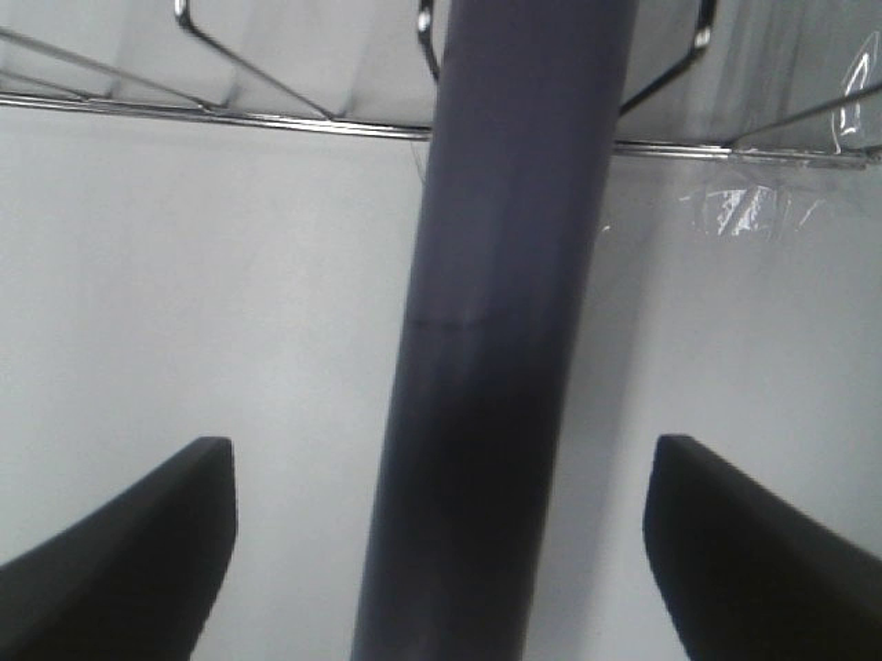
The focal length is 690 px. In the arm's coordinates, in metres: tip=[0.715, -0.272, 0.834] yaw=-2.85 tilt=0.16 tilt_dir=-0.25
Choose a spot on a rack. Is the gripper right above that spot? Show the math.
Rack: at (313, 117)
Spot straight below the gripper: (442, 485)
Gap right in the picture ≈ -0.051 m
Gap up in the picture ≈ 0.059 m
Picture right, in the arm's axes = (cos(yaw), sin(yaw)) = (cos(-2.85), sin(-2.85)) = (-0.958, -0.287)
Picture up, in the arm's axes = (-sin(yaw), cos(yaw)) = (0.287, -0.958)
Move = gap right · picture right + gap up · picture up = -0.051 · (-0.958, -0.287) + 0.059 · (0.287, -0.958) = (0.066, -0.042) m
Target = tip + move = (0.715, -0.272) + (0.066, -0.042) = (0.781, -0.314) m
Distance to move = √(0.066² + (-0.042)²) = 0.078 m
Lined up (within 0.02 m)? 0.078 ≥ 0.02, so no
